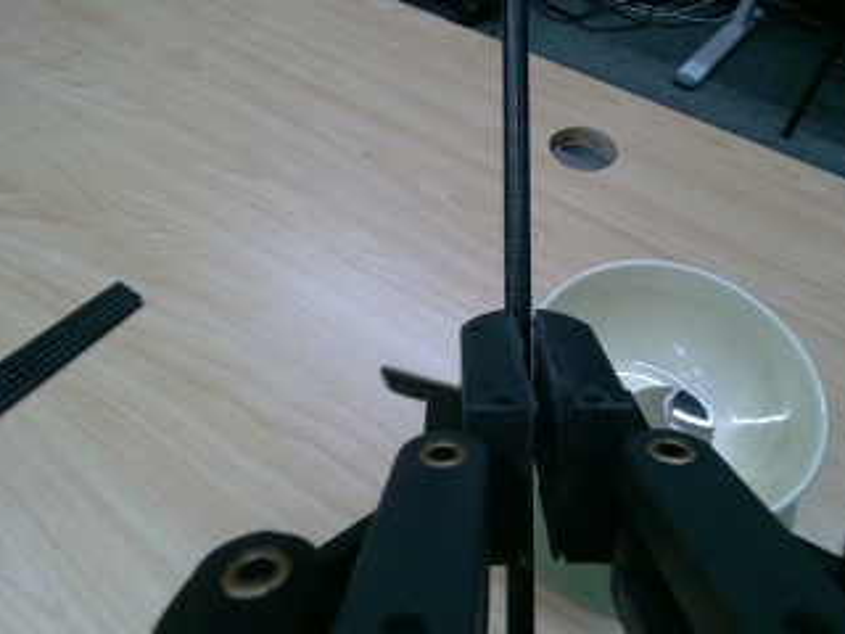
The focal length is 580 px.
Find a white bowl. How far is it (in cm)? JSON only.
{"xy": [693, 336], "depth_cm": 27.3}
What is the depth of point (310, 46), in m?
0.478
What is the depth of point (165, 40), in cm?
47.4
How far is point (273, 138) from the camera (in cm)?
40.8
